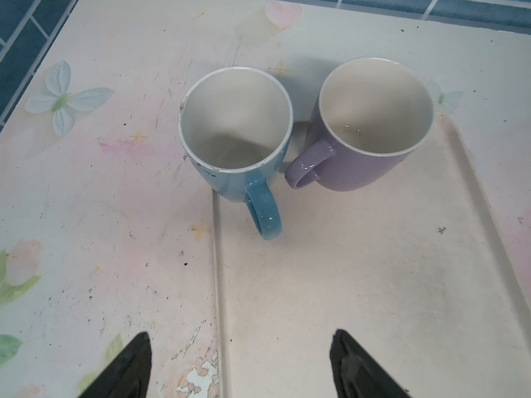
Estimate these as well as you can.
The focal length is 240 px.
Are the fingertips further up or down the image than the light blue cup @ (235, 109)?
The fingertips are further down in the image.
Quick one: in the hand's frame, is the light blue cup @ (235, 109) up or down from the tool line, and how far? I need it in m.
Go 0.054 metres up.
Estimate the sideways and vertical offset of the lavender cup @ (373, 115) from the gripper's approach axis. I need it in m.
Go 0.137 metres to the right and 0.043 metres up.
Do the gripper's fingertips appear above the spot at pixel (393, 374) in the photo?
Yes.
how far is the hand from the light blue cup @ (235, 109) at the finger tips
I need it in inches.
6.7 inches from the fingertips.
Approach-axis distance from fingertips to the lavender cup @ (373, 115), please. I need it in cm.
The lavender cup @ (373, 115): 19.6 centimetres.
